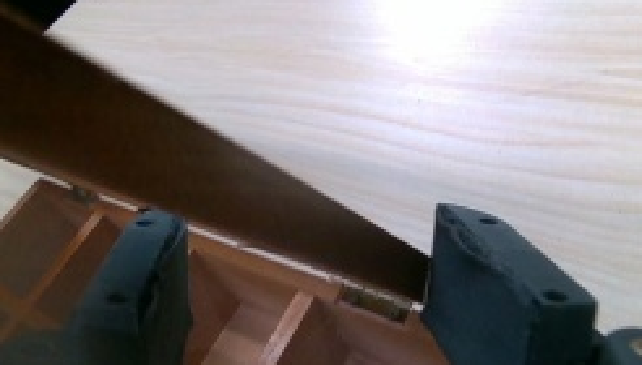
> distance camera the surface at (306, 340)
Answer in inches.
8.1 in.
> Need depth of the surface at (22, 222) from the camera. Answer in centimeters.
30.1 cm.
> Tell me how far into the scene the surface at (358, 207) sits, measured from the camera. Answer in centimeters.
29.2 cm.
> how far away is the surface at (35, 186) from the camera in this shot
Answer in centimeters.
31.0 cm.
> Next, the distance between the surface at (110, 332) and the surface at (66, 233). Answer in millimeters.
277 mm.
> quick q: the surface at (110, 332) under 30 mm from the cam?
No.
